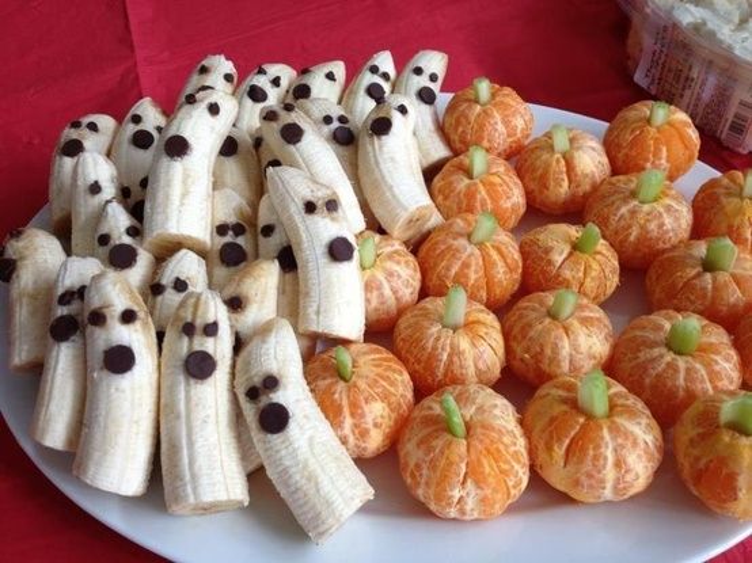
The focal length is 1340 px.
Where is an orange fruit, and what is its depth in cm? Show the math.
Location: (592, 442)
Edge pixels: (524, 413), (656, 468)
Apparent size = √((656 - 524)² + (468 - 413)²) = 143 px
Real size ≈ 5.5 cm
Depth = focal length × real size / apparent size = 1340 × 5.5 / 143 = 51.5 cm
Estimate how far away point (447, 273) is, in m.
0.591
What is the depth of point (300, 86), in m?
0.653
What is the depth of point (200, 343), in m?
0.517
